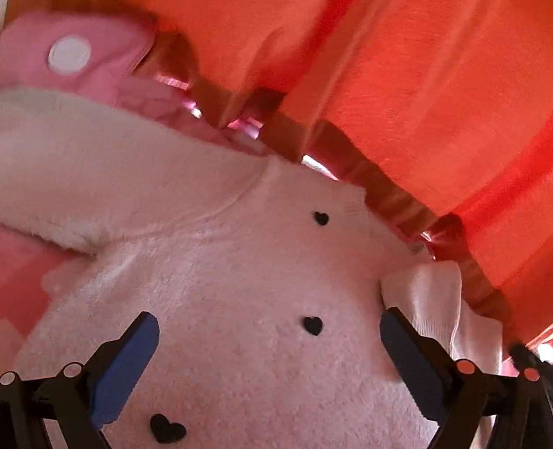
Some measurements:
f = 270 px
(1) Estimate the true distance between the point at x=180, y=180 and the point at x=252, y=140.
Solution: 0.142 m
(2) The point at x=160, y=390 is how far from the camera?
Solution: 0.119 m
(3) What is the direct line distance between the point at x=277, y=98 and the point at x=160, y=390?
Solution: 0.328 m
